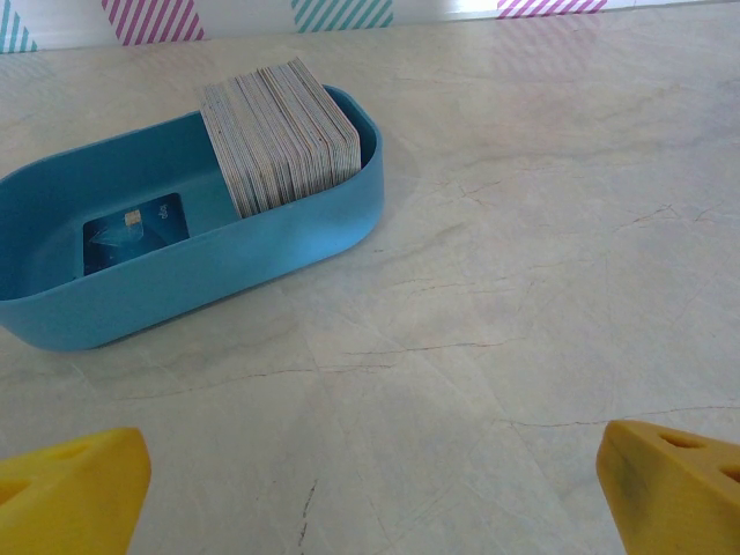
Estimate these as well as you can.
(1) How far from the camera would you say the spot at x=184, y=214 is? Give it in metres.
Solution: 0.25m
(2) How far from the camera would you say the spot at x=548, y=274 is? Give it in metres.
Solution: 0.21m
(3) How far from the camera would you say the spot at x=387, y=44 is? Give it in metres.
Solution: 0.37m
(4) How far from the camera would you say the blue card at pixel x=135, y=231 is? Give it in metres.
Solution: 0.24m
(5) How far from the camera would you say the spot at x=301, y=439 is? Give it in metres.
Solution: 0.17m
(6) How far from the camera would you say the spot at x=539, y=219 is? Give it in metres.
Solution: 0.23m
